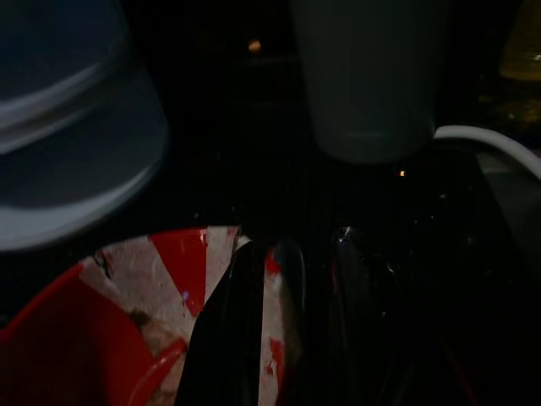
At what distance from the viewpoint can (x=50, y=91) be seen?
242mm

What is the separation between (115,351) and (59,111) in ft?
0.578

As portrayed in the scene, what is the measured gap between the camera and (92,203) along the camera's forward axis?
1.001 feet

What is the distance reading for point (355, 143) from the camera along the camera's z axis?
272mm

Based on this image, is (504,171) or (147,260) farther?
(504,171)

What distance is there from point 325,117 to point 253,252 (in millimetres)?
208

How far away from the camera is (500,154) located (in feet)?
0.939

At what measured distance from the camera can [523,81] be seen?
0.282 meters

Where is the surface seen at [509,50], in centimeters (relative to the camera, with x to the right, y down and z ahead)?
(19.4, -12.3, 27.4)

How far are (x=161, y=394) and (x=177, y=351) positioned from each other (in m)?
0.022

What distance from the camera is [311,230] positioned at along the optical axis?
253 millimetres

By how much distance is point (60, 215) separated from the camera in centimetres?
30.2

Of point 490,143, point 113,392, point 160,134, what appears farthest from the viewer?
point 160,134

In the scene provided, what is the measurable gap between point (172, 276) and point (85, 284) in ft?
0.143

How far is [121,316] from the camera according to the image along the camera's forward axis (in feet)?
0.612

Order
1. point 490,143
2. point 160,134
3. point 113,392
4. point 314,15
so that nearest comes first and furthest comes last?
point 113,392, point 314,15, point 490,143, point 160,134

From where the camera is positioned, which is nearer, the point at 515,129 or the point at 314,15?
the point at 314,15

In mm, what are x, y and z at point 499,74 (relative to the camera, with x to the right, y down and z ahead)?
(194, -108, 286)

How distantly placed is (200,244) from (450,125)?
26.0 centimetres

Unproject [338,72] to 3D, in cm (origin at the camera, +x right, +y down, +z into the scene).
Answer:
(4.8, -9.1, 23.9)

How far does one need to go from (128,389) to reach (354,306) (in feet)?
0.545

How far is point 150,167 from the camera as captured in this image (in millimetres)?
321

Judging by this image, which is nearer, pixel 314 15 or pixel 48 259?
pixel 314 15
